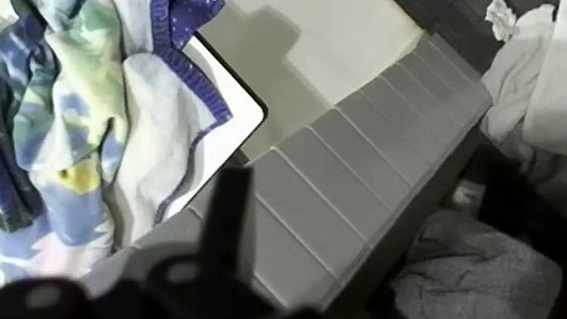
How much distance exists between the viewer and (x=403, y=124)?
0.928 metres

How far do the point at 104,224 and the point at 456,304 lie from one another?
0.406 m

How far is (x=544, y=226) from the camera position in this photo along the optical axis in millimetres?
1090

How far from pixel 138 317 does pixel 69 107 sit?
77.0 cm

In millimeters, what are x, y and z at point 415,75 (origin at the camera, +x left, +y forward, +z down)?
(-177, 1030, -113)

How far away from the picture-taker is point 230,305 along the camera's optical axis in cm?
10.9

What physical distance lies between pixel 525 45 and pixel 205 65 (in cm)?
49.3

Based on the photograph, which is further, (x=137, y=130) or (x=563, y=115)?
(x=563, y=115)

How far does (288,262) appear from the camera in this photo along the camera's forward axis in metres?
0.675

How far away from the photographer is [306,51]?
1.243 metres

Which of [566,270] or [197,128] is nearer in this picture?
[197,128]

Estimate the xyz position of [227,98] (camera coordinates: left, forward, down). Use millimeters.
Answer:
(60, 859, -67)

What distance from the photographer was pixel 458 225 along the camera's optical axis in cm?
89.6

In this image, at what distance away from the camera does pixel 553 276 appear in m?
0.863

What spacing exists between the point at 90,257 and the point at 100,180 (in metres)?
0.108

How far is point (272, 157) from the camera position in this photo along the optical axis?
0.744m

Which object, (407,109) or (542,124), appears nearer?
(407,109)

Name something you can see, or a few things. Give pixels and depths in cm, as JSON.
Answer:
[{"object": "crumpled cloth", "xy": [77, 102], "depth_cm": 84.5}]
